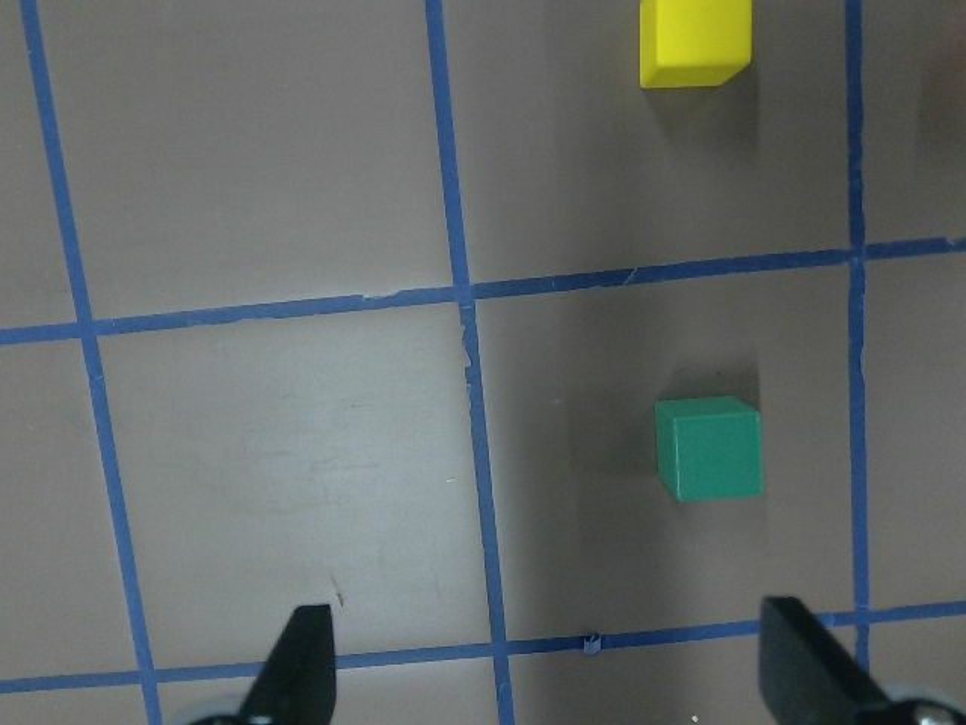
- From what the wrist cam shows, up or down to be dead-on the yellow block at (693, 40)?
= up
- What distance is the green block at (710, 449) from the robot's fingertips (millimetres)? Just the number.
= 262
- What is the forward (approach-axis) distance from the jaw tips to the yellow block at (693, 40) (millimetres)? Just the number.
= 229
